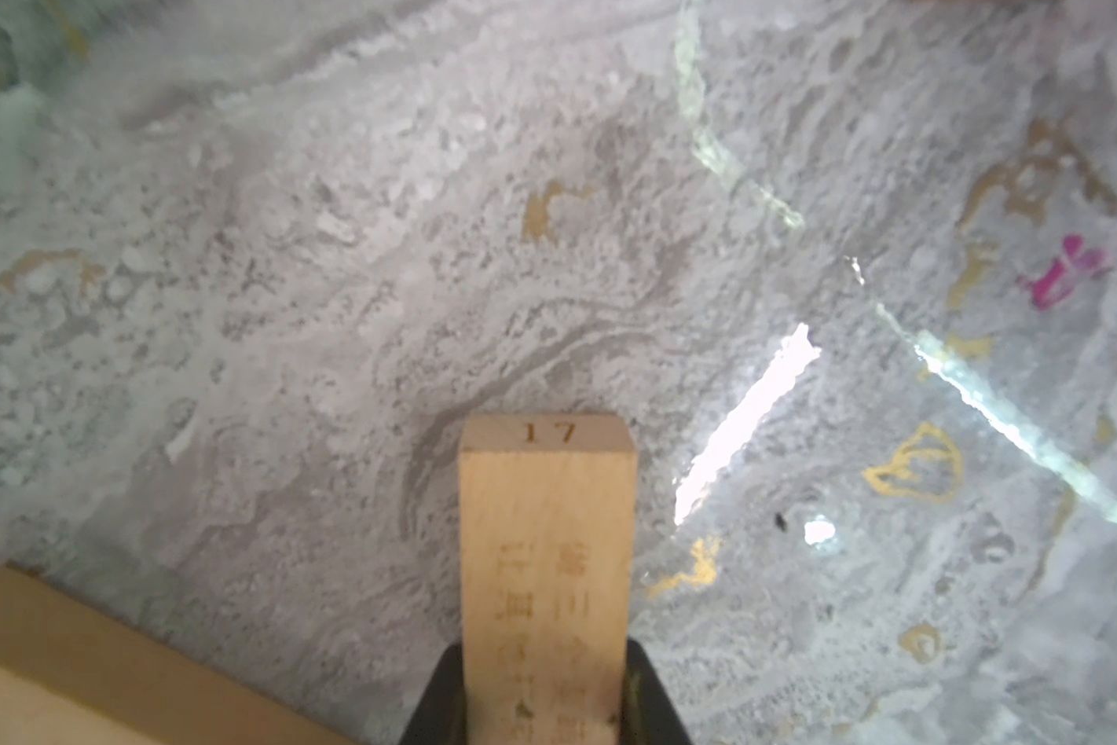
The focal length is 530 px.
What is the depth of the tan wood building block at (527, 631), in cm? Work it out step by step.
Physical size ≈ 2.4 cm
Opposite edges: (463, 631), (626, 631)
Apparent size = 626 - 463 = 163 px
Distance from the camera = focal length * physical size / apparent size = 530 * 2.4 / 163 = 7.8 cm
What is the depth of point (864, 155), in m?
0.077
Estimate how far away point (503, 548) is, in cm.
7.5
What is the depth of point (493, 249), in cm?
7.9
